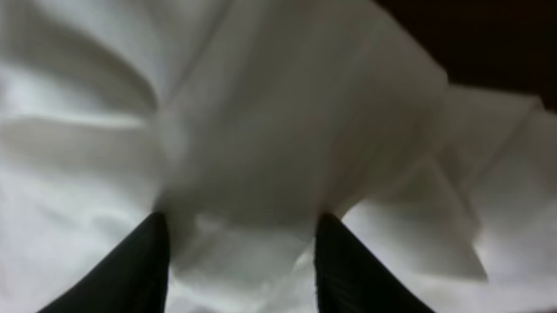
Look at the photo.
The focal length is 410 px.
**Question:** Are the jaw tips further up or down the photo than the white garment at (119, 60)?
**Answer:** The jaw tips are further down in the photo.

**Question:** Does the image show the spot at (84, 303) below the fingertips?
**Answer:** Yes.

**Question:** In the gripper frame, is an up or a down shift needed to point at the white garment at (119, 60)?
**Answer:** It's up.

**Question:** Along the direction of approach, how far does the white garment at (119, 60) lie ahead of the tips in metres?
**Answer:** Close to 0.024 m.

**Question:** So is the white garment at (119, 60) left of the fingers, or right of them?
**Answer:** Looks like left.

